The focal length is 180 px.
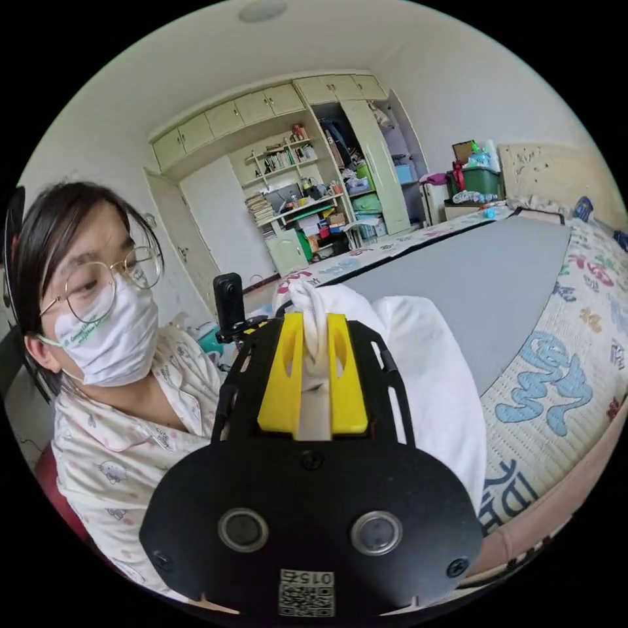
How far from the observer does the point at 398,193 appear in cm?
320.0

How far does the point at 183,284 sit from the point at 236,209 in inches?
89.76

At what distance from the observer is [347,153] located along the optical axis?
2.89 m

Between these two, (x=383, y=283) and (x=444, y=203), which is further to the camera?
(x=444, y=203)

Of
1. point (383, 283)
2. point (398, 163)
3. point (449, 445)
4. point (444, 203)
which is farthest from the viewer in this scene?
point (398, 163)

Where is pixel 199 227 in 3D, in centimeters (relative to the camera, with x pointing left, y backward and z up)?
(275.1, -367.7, 221.6)

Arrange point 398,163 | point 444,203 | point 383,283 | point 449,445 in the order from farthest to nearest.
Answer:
point 398,163 → point 444,203 → point 383,283 → point 449,445

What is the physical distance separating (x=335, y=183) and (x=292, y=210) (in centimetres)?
105.3

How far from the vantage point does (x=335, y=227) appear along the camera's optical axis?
3.54 meters

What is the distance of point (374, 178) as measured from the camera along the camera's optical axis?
3028mm

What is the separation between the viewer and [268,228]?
138.89 inches

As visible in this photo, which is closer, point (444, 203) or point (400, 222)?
point (444, 203)

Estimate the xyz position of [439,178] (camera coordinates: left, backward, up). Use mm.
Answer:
(-2201, -2197, 2447)

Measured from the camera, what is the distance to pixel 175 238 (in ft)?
8.78

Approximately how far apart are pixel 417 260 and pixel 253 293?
4.15m

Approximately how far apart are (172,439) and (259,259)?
456.8 cm

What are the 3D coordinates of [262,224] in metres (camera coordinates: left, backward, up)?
(0.970, -3.238, 1.845)

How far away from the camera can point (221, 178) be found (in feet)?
10.68

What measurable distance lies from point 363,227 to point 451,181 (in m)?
2.00

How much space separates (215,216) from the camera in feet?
11.96

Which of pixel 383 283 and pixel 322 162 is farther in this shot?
pixel 322 162

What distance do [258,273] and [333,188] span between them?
2.68 m

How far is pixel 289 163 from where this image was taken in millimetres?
3200
